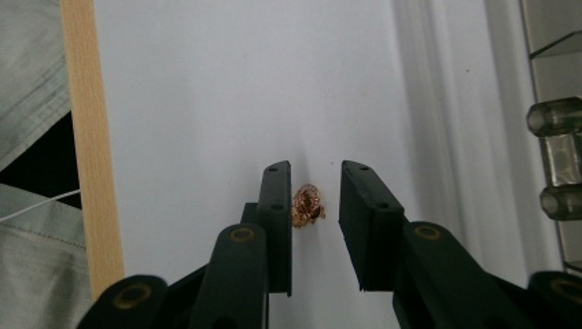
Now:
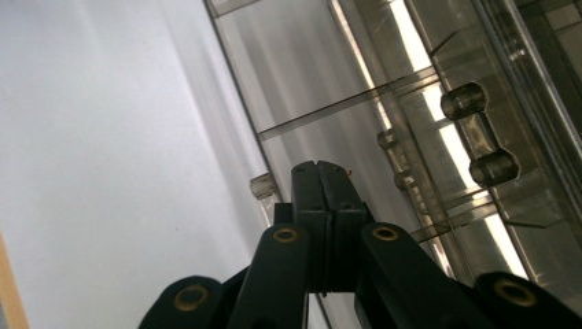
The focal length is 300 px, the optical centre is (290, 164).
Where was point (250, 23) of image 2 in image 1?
out of view
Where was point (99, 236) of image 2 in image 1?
[227, 148]
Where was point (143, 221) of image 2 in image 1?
[289, 142]
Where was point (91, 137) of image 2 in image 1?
[242, 16]
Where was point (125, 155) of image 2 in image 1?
[283, 50]
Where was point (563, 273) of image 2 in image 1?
out of view
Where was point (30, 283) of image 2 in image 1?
[130, 186]
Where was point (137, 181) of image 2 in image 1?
[292, 88]
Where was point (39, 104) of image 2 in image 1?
out of view
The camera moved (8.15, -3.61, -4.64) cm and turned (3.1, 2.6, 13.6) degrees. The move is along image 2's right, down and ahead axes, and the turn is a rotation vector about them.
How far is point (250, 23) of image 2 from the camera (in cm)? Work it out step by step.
Same point in image 1: out of view, so can't triangulate
Depth ~ 19.4 cm
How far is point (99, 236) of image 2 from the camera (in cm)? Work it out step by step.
Same point in image 1: (227, 148)
Lens distortion: small
With the camera's turn undone = (227, 148) rotated by (-3.1, -2.6, -13.6) degrees = (213, 181)
Parallax in x = 213 - 99 = 114 px
Pixels from centre = 213 - 290 = -77 px
Depth = (focal length * move right - pixels from centre * move ahead) / parallax = (300 * 8.15 - (-77) * (-4.64)) / 114 = (2445 - 357.28) / 114 = 2087.72 / 114 = 18.3 cm
